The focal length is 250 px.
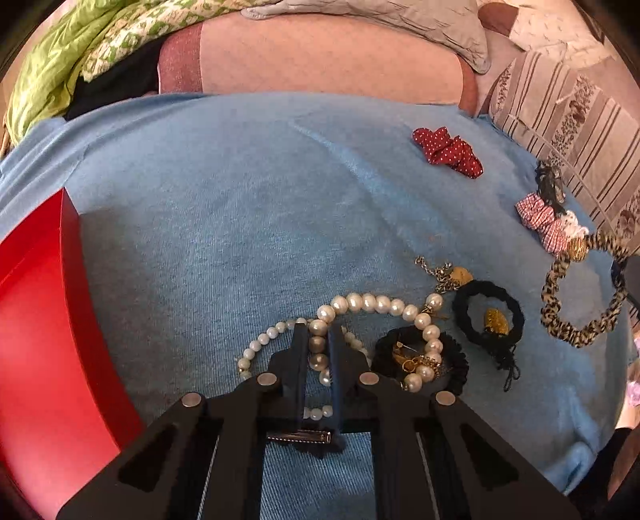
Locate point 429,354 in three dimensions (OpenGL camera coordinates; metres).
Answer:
(0.058, -0.045, -0.114)

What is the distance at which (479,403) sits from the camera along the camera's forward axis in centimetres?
10.9

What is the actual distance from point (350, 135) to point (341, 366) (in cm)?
26.4

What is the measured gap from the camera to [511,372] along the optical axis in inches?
4.73

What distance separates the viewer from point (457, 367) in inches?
4.55

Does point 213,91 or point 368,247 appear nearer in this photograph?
point 368,247

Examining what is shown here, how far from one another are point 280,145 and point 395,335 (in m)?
0.209

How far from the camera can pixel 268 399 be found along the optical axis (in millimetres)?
73

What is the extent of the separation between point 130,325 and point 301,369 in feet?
0.346

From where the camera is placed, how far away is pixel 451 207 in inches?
8.41

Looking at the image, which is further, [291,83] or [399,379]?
[291,83]

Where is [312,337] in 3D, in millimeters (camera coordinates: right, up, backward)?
(-3, -35, -119)

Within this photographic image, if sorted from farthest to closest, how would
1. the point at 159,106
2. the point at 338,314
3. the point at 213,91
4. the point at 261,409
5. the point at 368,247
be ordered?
the point at 213,91, the point at 159,106, the point at 368,247, the point at 338,314, the point at 261,409

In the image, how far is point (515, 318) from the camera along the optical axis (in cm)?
13.0

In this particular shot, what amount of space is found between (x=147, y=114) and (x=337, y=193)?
0.349 meters

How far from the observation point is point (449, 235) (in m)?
0.189

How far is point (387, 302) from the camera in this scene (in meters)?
0.135

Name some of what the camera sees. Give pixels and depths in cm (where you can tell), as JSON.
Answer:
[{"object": "blanket", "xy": [240, 200], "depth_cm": 17.6}, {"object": "gold charm", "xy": [489, 316], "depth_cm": 14.6}, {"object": "large pearl bracelet", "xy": [376, 305]}, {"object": "smaller pearl strand", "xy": [256, 349]}, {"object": "red box", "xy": [36, 340]}, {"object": "metal hair clip", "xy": [298, 436]}]
